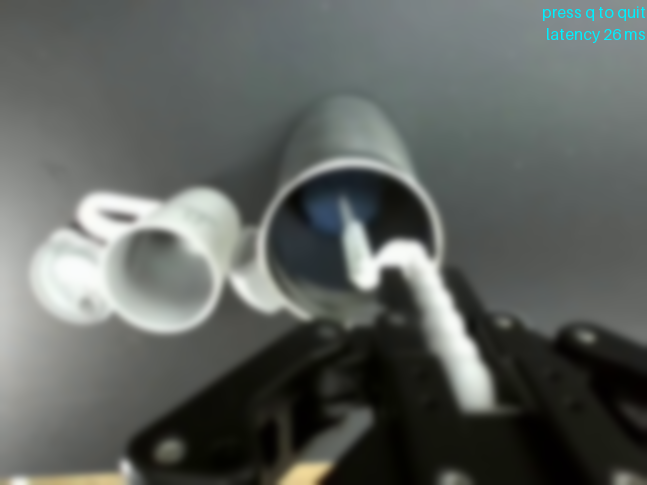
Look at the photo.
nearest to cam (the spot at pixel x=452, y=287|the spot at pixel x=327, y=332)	spot at pixel x=327, y=332
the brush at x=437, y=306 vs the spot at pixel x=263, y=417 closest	spot at pixel x=263, y=417
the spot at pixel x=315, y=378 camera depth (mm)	112
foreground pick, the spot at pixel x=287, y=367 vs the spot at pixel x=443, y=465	spot at pixel x=443, y=465
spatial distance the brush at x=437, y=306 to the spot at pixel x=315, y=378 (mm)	44
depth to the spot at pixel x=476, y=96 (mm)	421
